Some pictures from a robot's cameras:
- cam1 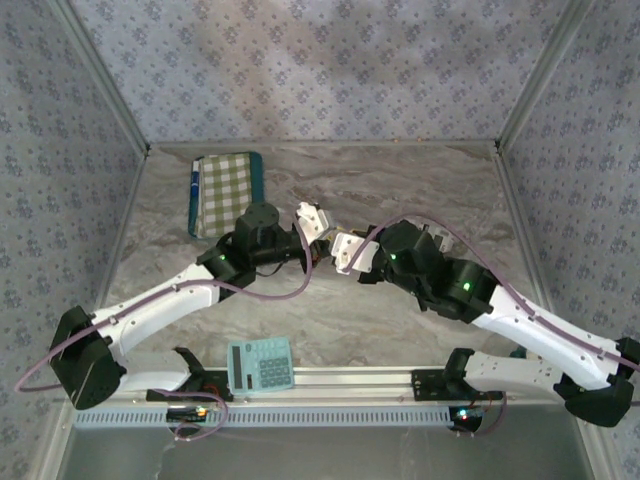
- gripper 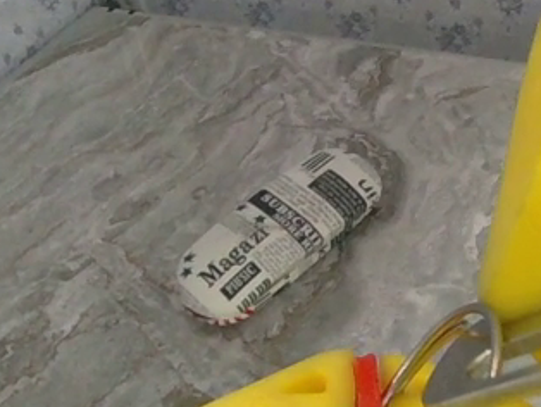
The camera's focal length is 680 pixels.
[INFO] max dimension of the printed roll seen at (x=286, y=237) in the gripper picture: 16 cm.
